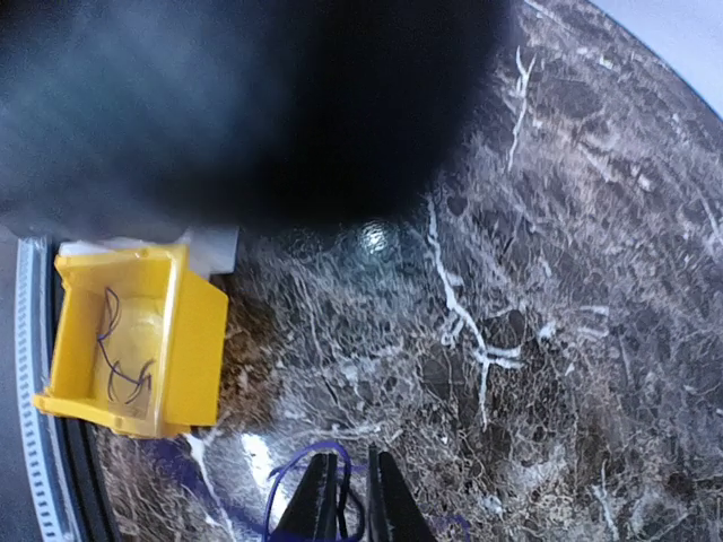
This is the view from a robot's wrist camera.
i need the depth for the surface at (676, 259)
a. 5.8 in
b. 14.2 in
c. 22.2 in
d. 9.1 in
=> d. 9.1 in
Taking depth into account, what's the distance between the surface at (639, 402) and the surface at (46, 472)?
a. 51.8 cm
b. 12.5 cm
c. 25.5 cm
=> a. 51.8 cm
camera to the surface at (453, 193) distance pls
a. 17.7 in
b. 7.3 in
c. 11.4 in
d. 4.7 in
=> c. 11.4 in
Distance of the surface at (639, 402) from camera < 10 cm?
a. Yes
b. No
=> b. No
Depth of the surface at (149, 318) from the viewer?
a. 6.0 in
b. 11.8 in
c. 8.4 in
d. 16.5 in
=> b. 11.8 in
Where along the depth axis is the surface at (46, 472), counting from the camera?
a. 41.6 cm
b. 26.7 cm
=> b. 26.7 cm
